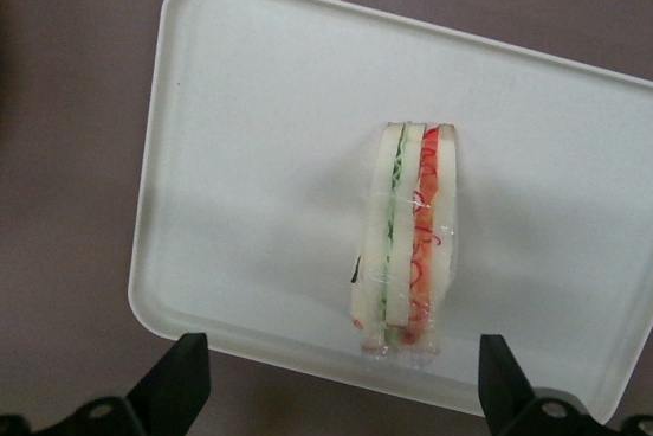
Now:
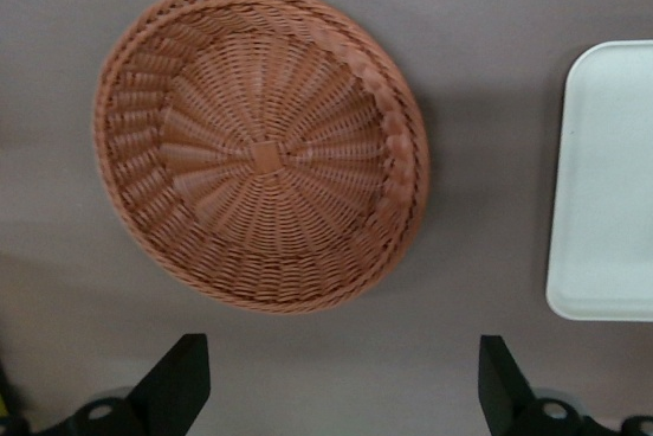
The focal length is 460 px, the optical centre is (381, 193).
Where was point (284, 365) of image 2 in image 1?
out of view
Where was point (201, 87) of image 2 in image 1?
out of view
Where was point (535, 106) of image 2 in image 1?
[137, 37]
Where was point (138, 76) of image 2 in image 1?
out of view
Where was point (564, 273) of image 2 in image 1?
[162, 272]
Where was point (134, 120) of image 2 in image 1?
out of view
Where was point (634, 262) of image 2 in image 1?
[246, 278]
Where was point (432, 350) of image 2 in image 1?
out of view
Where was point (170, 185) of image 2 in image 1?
out of view
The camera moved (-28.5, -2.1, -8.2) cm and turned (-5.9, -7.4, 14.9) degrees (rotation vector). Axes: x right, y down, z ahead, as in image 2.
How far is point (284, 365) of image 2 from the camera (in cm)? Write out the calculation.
In image 1: out of view, so can't triangulate
Estimated depth ≈ 53.5 cm
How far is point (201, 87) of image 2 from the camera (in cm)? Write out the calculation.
In image 1: out of view, so can't triangulate
Estimated depth ≈ 41.5 cm
